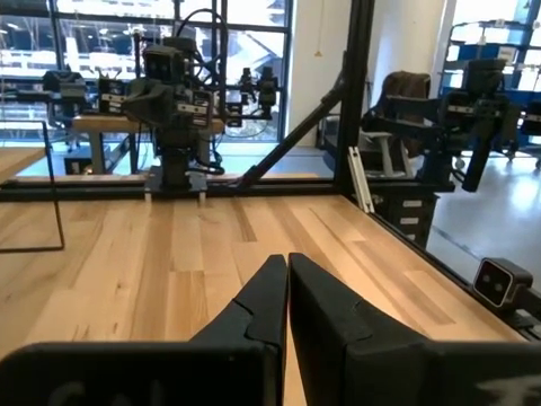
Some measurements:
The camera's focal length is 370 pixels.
Of the surface at (166, 291) and the surface at (280, 226), the more distant from the viewpoint is the surface at (280, 226).
Weighing the surface at (381, 69) against the surface at (484, 388) for camera distance, the nearer is the surface at (484, 388).
The estimated distance from the surface at (166, 291) to the surface at (381, 69) is 184.9 inches.
The distance between the lens and the surface at (275, 184) is 32.7 inches.
Of the surface at (86, 255) and the surface at (148, 302), the one sitting further away is the surface at (86, 255).
Measured point to point, the surface at (280, 226) and the surface at (86, 255) are 12.3 inches apart.
